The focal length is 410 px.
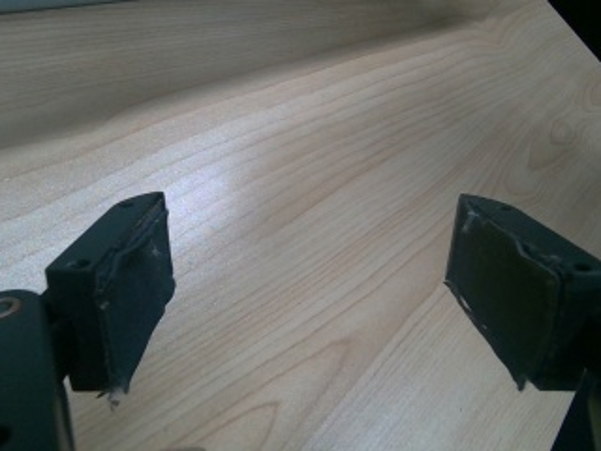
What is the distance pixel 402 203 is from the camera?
0.216 m

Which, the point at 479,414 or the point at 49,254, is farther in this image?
the point at 479,414

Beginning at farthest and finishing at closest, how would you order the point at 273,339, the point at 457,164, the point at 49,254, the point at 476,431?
the point at 457,164 → the point at 476,431 → the point at 273,339 → the point at 49,254

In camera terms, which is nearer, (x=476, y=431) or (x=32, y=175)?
(x=32, y=175)

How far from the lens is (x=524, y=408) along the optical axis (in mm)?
196

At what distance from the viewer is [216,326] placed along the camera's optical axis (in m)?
0.143

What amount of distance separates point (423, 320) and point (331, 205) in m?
0.068

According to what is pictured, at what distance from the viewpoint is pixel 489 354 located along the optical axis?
0.655 feet

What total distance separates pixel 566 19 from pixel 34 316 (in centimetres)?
65.8

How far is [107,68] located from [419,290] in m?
0.170

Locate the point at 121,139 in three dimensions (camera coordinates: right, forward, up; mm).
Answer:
(-70, 156, 33)

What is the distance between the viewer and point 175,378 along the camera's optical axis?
13.0 centimetres

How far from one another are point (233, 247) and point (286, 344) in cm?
4.2

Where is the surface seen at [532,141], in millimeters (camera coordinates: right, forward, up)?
(177, 316, 64)

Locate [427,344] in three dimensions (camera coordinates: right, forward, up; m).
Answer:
(0.057, 0.184, -0.053)

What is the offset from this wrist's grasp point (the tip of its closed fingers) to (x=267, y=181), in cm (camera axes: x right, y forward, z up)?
(-1.5, 7.3, 1.5)

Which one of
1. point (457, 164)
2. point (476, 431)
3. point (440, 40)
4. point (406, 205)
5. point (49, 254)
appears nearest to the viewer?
point (49, 254)

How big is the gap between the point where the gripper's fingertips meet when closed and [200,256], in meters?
0.060

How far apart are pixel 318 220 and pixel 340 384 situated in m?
0.069

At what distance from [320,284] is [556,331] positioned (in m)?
0.104

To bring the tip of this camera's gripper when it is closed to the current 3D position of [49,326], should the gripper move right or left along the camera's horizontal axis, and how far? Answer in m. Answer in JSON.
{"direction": "left", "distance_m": 0.043}

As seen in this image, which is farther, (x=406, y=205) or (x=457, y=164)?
(x=457, y=164)

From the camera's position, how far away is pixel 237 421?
133mm

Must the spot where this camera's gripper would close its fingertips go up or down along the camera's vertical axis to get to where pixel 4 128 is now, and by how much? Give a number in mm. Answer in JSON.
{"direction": "up", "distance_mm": 29}

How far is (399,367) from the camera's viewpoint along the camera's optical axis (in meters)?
0.172

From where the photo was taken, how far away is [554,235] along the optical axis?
84 mm

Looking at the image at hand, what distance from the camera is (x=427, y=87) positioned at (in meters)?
0.278
